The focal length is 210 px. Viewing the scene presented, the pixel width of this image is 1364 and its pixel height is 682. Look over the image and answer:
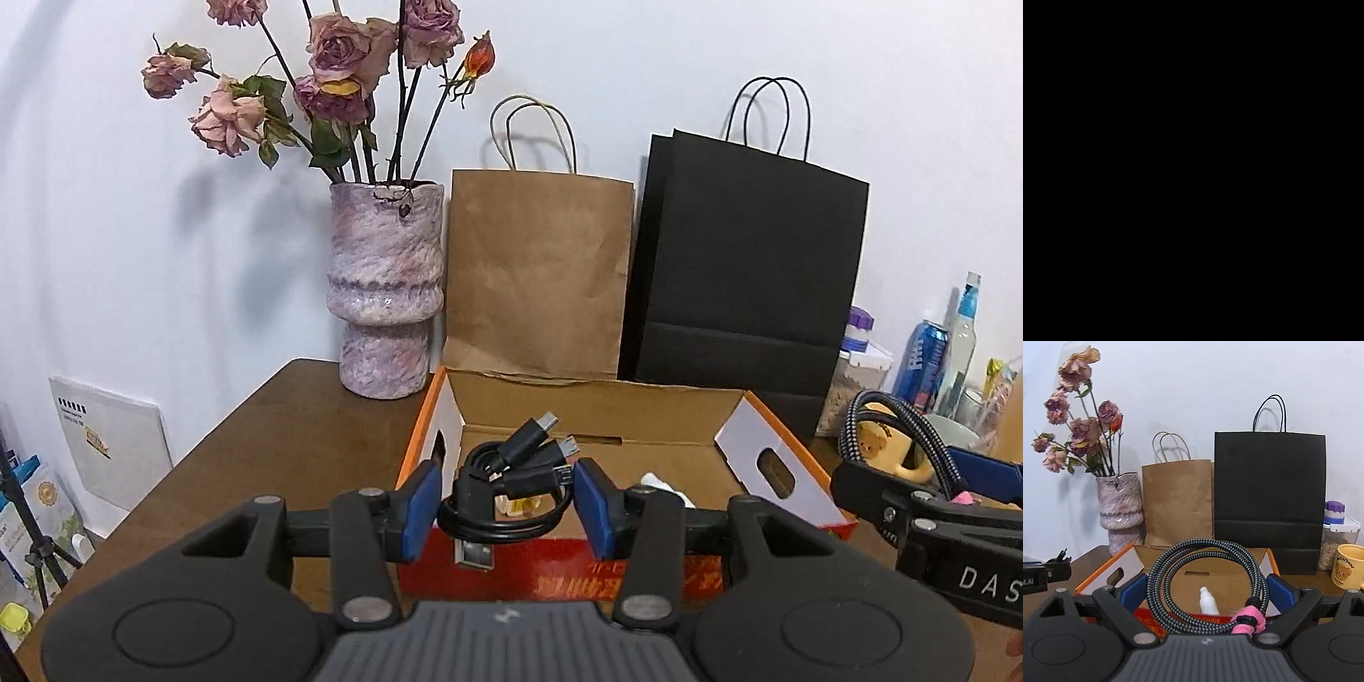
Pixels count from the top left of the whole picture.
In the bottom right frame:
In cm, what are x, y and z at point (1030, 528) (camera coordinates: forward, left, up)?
(89.0, 88.8, -7.0)

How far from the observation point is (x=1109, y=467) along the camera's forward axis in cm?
57.1

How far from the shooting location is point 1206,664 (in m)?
0.043

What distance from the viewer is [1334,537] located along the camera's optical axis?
0.417m

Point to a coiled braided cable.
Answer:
(1207, 577)

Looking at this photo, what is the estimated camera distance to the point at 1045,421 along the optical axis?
2.334ft

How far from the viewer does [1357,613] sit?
6.2 centimetres

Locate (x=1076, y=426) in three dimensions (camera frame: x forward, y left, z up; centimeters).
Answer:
(41.3, 27.6, 20.2)

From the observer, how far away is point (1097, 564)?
0.556m

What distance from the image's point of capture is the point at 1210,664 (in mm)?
43

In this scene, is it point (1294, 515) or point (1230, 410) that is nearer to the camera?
point (1294, 515)

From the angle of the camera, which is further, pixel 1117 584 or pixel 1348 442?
pixel 1348 442

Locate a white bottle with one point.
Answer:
(1208, 601)

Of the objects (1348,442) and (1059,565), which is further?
(1348,442)

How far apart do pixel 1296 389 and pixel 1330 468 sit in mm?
240

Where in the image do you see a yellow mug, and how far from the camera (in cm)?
(1353, 567), 33.3 cm

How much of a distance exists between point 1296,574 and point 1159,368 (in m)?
0.702

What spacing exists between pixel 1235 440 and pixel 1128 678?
46.4 centimetres

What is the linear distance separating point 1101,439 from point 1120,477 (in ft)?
0.423

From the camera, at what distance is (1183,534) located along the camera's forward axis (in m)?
0.553
